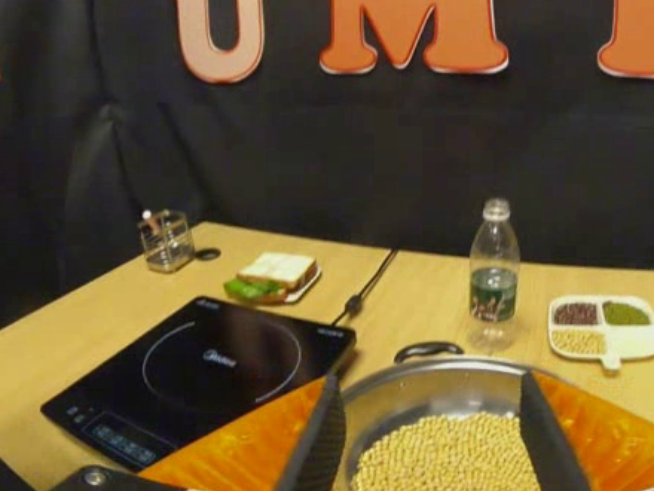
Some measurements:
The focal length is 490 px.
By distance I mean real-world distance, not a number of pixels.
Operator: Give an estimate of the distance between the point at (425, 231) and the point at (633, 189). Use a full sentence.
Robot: The distance separating the point at (425, 231) and the point at (633, 189) is roughly 15.3 in.
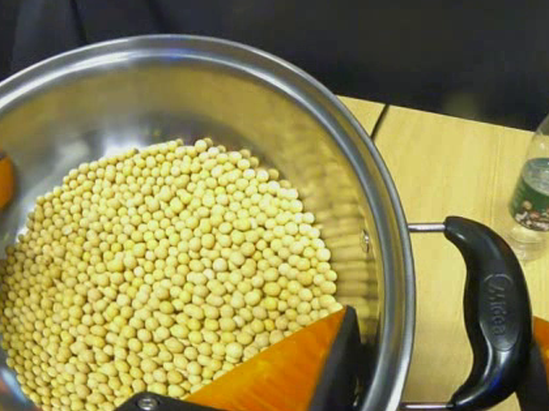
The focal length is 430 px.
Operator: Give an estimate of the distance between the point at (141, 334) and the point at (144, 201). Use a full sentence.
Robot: The distance separating the point at (141, 334) and the point at (144, 201) is roughly 3.2 in.
